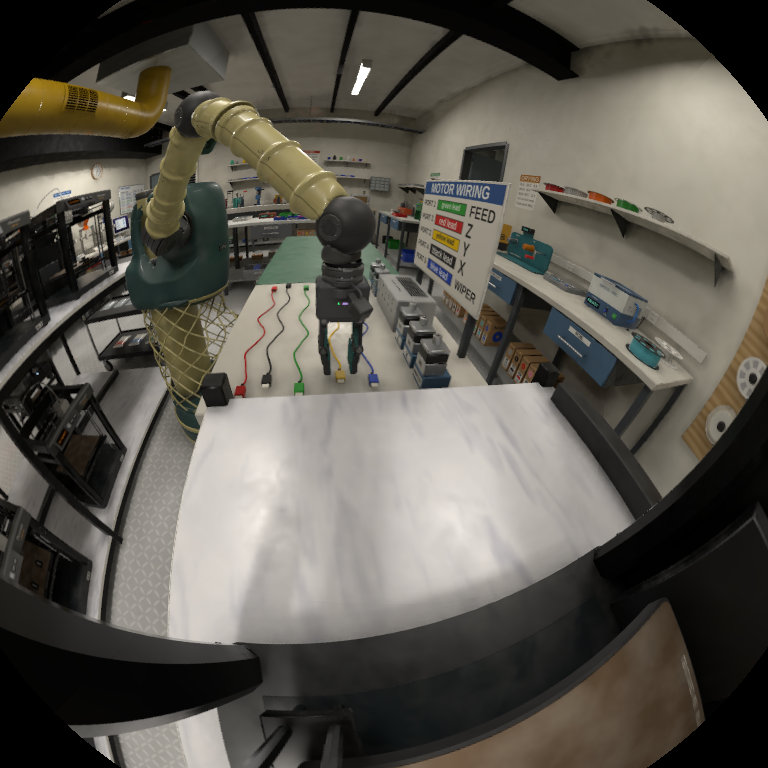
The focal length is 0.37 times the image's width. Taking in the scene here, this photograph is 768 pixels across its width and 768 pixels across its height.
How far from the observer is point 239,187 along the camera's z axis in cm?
425.2

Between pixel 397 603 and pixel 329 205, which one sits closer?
pixel 397 603

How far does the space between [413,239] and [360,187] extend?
5.563ft

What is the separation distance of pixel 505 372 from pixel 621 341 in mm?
954

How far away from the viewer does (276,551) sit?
0.213 metres

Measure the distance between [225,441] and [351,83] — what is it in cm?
508.4

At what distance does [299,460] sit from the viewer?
0.299m

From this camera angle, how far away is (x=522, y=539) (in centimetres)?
24.2

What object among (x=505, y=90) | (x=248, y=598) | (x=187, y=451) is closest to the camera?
(x=248, y=598)

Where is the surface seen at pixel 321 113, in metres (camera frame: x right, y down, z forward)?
(-1.243, -5.380, 3.630)

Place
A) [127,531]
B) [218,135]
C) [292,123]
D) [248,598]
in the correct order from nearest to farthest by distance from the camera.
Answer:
[248,598]
[218,135]
[127,531]
[292,123]

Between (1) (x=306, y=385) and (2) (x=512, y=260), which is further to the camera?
(2) (x=512, y=260)

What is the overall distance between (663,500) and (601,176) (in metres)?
2.292

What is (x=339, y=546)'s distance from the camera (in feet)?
0.748

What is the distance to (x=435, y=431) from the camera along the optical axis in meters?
0.359

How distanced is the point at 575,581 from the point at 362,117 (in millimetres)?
6702

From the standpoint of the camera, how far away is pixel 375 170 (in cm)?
468.8

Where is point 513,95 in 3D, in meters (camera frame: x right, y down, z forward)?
(1.365, -3.041, 1.585)

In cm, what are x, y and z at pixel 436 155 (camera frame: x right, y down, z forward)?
(87.0, -378.6, 351.4)

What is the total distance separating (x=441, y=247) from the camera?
24.70 inches

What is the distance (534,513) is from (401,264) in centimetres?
407.5

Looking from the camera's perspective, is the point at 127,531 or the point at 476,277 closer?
the point at 476,277

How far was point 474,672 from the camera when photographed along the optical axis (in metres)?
0.114
